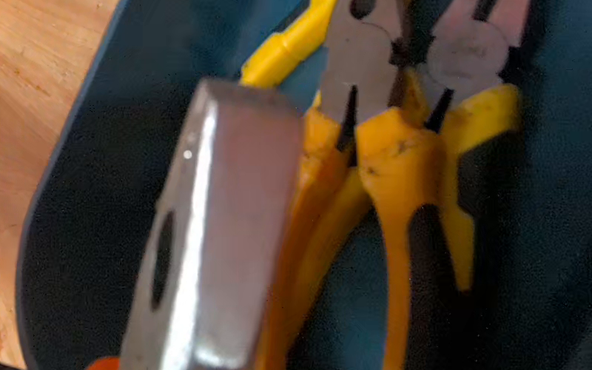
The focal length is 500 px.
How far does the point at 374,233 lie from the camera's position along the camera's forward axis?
189 millimetres

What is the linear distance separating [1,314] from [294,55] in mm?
237

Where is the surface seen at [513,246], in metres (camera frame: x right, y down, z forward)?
(0.057, 0.015, 0.172)

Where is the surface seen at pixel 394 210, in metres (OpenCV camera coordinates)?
(0.025, 0.006, 0.160)

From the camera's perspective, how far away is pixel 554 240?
0.168 meters

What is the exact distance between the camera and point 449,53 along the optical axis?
17.6cm

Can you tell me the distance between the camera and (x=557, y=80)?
0.566 feet

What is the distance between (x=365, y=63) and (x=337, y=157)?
0.030 metres

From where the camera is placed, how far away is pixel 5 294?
29.0 cm

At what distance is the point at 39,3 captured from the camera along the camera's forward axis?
345 mm

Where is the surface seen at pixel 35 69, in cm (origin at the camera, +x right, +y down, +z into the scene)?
(-19.0, -7.9, 32.8)

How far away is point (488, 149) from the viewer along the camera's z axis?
0.545ft

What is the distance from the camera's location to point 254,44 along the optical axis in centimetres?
22.9

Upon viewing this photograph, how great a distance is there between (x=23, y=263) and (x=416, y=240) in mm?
137

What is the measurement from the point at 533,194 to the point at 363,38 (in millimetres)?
63

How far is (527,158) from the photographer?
17.3cm
